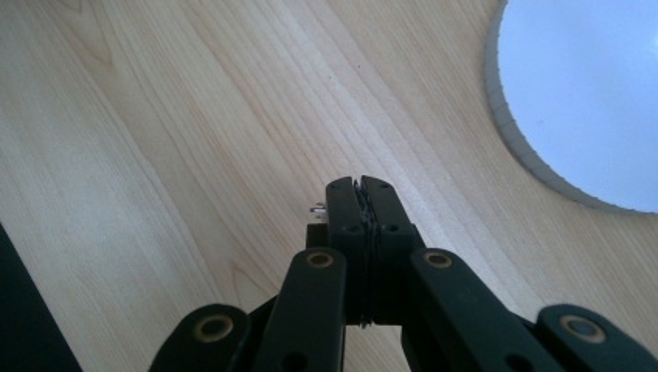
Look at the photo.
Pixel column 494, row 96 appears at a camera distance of 19 cm.
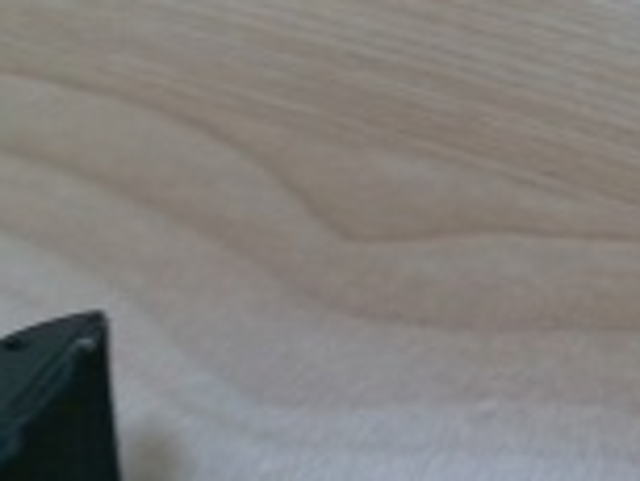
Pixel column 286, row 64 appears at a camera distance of 14 cm.
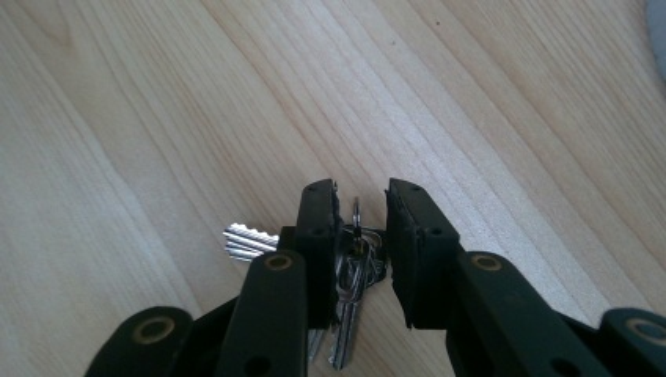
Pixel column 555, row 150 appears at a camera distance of 12 cm.
